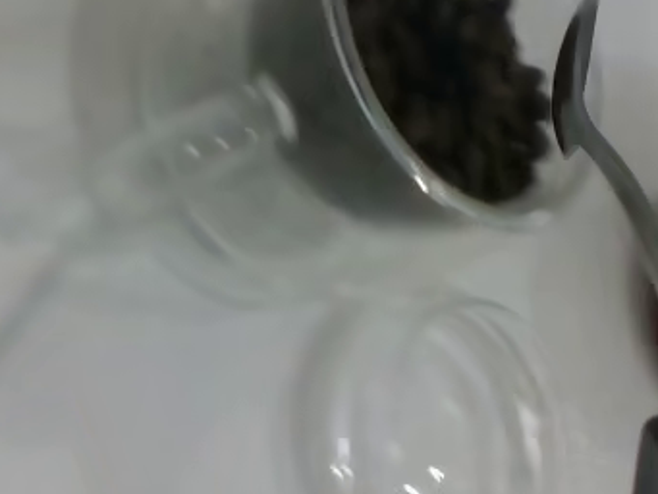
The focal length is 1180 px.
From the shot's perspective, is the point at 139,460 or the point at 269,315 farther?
the point at 269,315

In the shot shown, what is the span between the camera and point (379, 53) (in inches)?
10.12

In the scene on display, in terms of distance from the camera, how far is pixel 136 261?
28.0 cm

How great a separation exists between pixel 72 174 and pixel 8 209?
0.019m

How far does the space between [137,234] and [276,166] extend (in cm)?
3.9

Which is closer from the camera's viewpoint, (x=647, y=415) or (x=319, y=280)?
(x=319, y=280)

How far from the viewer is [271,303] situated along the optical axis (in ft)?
0.999

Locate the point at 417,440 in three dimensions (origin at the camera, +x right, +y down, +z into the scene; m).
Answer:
(0.025, 0.054, 0.328)

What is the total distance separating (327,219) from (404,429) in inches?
2.43

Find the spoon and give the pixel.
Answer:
(572, 78)

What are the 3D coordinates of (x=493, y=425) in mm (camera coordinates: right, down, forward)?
(48, 53, 349)

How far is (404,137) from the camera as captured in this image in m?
0.249

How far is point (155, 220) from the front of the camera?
11.28 inches

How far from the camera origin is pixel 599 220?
40.8 cm

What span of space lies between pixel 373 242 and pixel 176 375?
3.09 inches

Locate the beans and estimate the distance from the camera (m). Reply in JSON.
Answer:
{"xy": [446, 51], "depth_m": 0.267}

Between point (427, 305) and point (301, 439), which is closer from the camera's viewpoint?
point (301, 439)

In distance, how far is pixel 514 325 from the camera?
0.366m

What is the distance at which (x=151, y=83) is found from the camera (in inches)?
11.58
